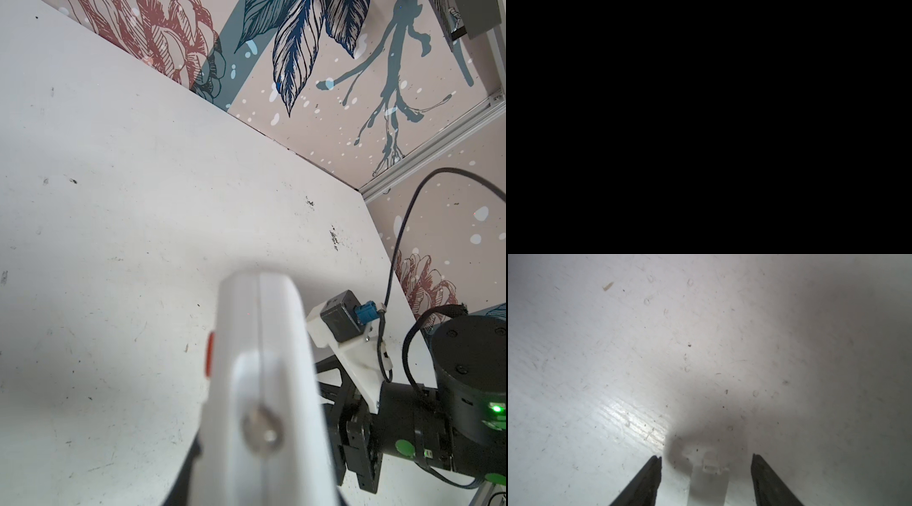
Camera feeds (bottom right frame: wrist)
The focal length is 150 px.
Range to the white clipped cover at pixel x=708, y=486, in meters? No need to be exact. approximately 0.11 m
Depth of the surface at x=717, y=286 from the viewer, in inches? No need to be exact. approximately 4 in
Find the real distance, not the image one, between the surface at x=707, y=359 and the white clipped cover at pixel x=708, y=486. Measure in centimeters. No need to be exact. approximately 9 cm
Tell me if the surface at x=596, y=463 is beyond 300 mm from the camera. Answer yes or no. no
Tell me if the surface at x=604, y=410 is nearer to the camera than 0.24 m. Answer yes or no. yes
